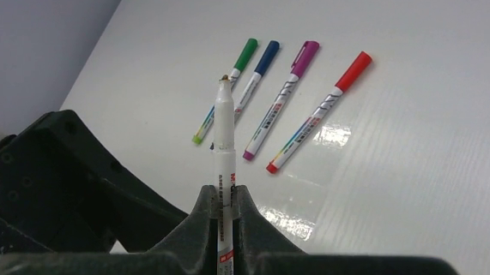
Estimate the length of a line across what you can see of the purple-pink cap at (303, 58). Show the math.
True size ≈ 3.9 cm
Opposite edges: (295, 74), (313, 41)
Apparent size = √((313 − 295)² + (74 − 41)²) = 38 px
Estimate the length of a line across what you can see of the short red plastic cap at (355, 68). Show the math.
True size ≈ 3.7 cm
Opposite edges: (340, 88), (367, 55)
Apparent size = √((367 − 340)² + (88 − 55)²) = 43 px
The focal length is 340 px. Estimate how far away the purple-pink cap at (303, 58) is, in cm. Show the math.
Depth = focal length × true size ÷ apparent size = 340 × 3.9 ÷ 38 = 34.9 cm
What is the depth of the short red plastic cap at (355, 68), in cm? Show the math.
Depth = focal length × true size ÷ apparent size = 340 × 3.7 ÷ 43 = 29.3 cm
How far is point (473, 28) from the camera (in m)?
0.26
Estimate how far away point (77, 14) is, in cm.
68.6
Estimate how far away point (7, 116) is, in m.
0.65
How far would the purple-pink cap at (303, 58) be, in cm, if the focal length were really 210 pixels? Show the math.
Depth = focal length × true size ÷ apparent size = 210 × 3.9 ÷ 38 = 21.6 cm
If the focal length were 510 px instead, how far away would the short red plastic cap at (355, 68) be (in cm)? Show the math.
Depth = focal length × true size ÷ apparent size = 510 × 3.7 ÷ 43 = 43.9 cm
